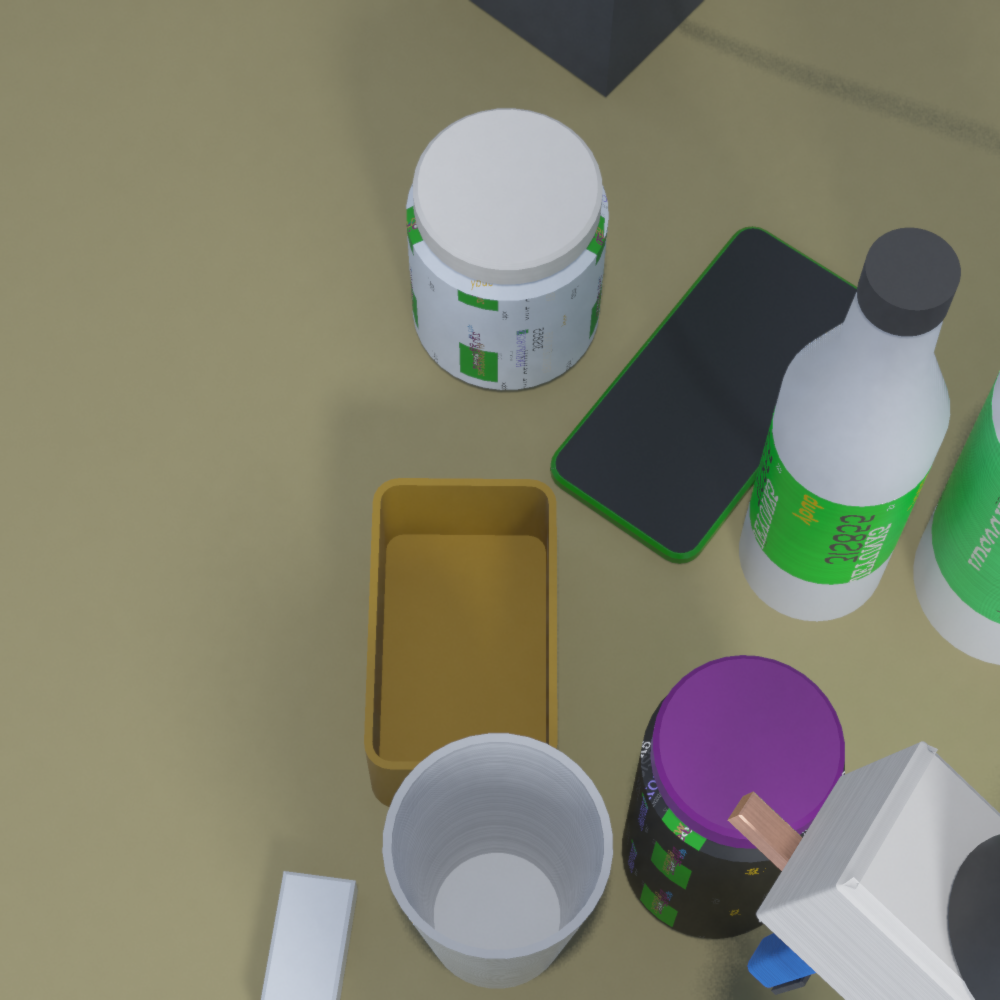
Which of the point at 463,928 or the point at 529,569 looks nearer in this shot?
the point at 463,928

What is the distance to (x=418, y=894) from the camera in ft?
2.528

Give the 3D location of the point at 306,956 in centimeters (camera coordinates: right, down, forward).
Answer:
(-7.2, 17.0, 78.7)

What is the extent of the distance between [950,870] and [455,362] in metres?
0.429

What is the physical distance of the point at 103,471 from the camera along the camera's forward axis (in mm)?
889

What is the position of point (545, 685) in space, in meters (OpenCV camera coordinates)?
(0.018, 0.074, 0.848)

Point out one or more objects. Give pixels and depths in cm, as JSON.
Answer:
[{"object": "phone", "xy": [701, 397], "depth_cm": 89.5}, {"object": "jar", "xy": [704, 777], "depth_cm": 69.0}]

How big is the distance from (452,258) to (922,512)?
0.745 ft

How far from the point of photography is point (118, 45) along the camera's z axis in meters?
0.977

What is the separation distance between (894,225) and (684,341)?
11.5 cm

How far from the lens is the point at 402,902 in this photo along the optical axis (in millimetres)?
705

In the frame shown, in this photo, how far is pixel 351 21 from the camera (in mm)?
983

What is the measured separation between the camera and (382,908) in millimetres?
814

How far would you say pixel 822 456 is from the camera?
73.6cm

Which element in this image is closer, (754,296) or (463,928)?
(463,928)

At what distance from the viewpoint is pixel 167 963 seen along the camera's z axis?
805mm

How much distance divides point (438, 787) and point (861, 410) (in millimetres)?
197

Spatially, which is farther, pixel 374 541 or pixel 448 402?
pixel 448 402
